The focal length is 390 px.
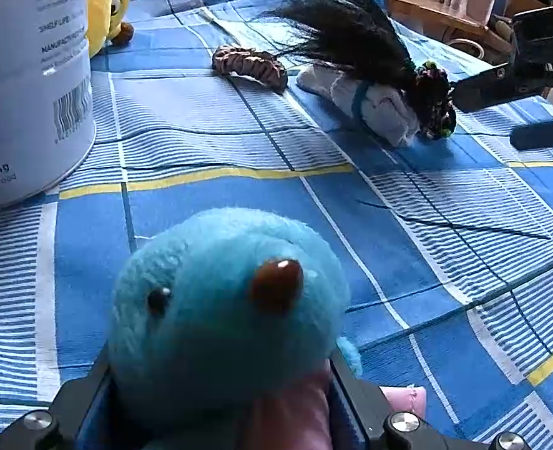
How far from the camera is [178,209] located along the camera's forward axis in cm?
17.3

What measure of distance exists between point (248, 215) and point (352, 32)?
19.0 centimetres

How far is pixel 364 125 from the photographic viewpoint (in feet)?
0.88

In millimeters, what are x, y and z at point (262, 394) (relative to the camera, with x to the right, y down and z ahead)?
(-2, 39, 82)

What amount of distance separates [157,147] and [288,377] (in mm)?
159

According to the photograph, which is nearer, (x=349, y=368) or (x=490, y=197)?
(x=349, y=368)

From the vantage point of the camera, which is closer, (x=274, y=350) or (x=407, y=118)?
(x=274, y=350)

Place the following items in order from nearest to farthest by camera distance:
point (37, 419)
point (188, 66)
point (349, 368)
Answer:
point (37, 419), point (349, 368), point (188, 66)

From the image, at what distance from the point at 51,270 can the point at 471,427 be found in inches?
6.80

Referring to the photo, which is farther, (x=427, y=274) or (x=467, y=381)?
(x=427, y=274)

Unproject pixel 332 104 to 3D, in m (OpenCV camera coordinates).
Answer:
(0.046, -0.096, 0.295)

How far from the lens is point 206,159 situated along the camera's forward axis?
0.669ft

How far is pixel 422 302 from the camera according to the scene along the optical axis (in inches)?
6.25

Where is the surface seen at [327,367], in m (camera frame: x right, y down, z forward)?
(0.014, 0.037, 0.096)

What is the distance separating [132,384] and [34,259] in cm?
8.6

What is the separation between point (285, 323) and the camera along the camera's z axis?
78 mm

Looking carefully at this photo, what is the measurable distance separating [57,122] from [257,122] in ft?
0.43

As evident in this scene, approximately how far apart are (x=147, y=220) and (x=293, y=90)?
0.616ft

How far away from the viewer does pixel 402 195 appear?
0.723ft

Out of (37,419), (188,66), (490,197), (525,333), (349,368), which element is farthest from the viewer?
(188,66)

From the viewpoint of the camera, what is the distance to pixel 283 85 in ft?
0.97

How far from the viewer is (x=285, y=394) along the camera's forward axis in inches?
3.40

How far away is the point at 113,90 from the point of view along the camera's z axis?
0.25m
